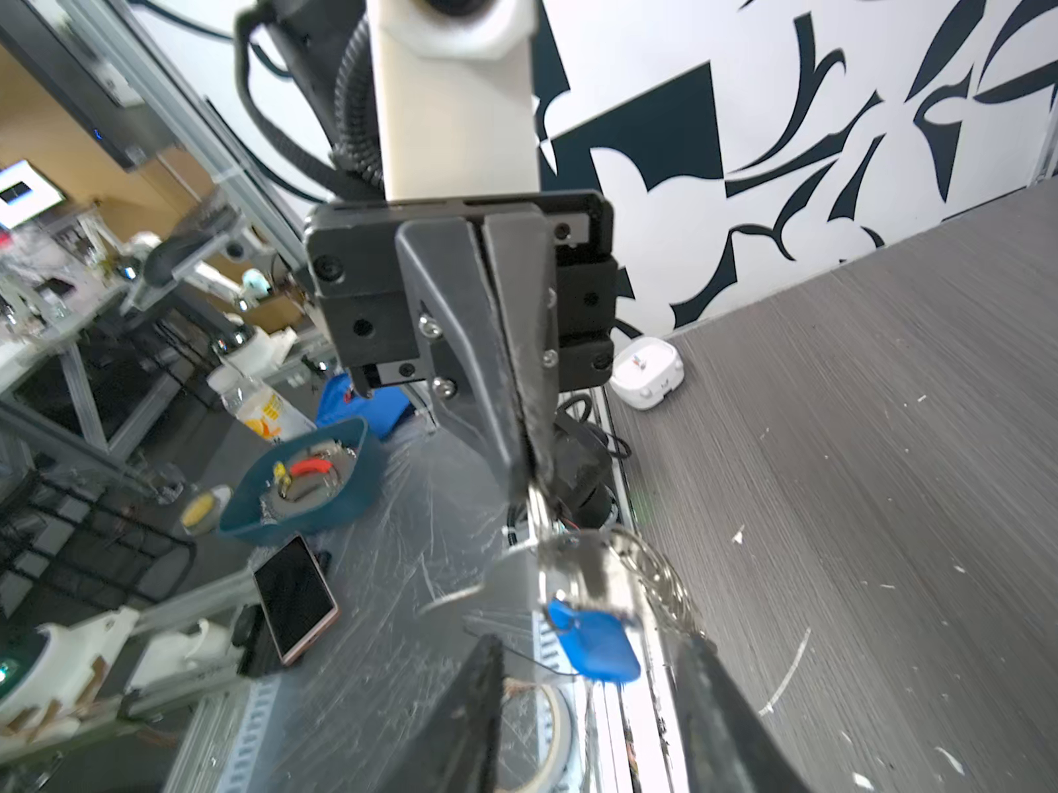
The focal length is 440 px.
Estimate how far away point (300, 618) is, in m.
0.55
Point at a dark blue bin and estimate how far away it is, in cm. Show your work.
Pixel: (244, 524)
Opposite edges: (223, 512), (385, 458)
Size in the image = √((385 - 223)² + (512 - 458)²) = 171 px
Actual size ≈ 25.5 cm
Distance from the camera = focal length × actual size / size in the image = 440 × 25.5 / 171 = 65.6 cm
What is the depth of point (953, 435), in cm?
44.2
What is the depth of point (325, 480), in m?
0.69
